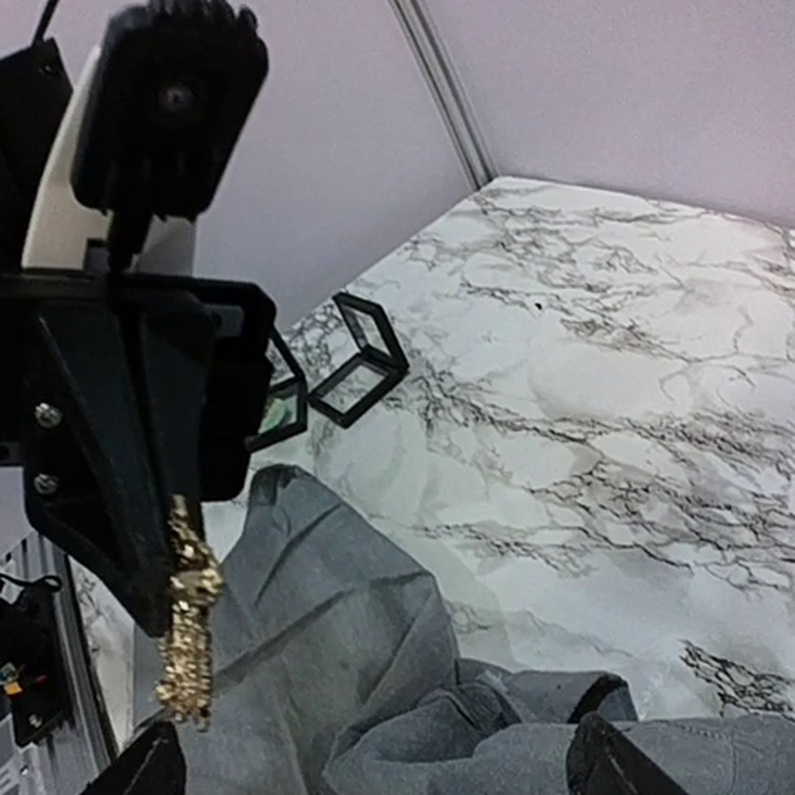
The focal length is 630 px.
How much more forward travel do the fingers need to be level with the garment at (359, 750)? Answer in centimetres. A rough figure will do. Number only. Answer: 7
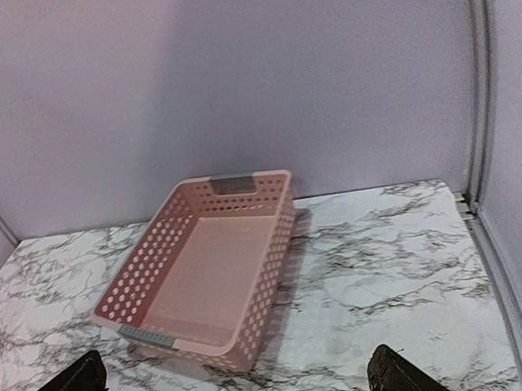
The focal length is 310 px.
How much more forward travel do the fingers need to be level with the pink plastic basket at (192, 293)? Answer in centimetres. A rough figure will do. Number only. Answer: 29
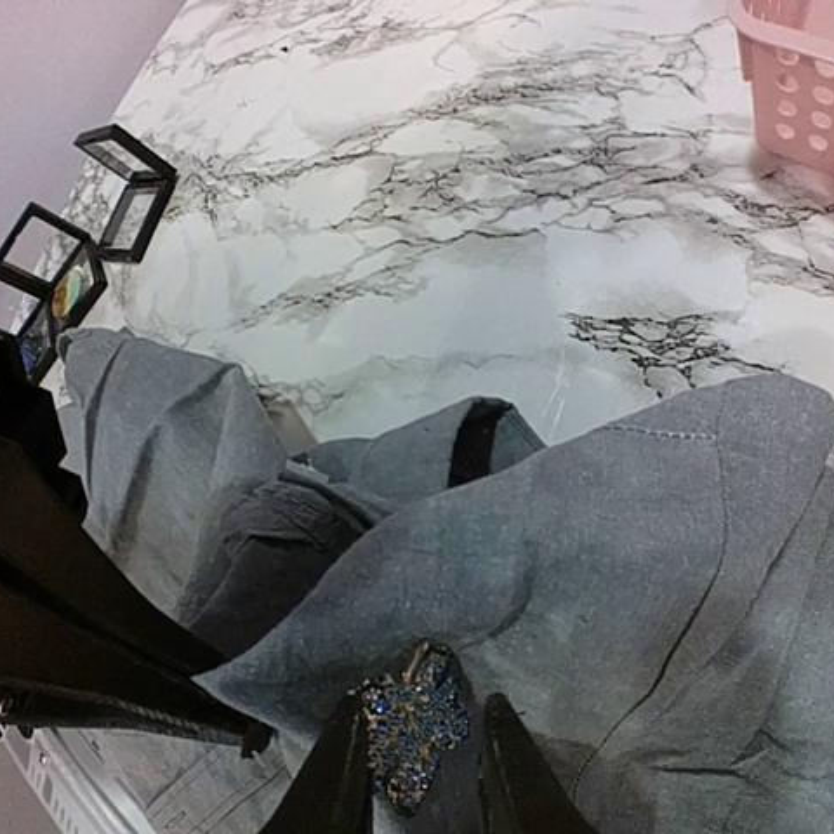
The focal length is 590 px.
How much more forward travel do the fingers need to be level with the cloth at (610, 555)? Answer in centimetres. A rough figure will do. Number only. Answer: 3
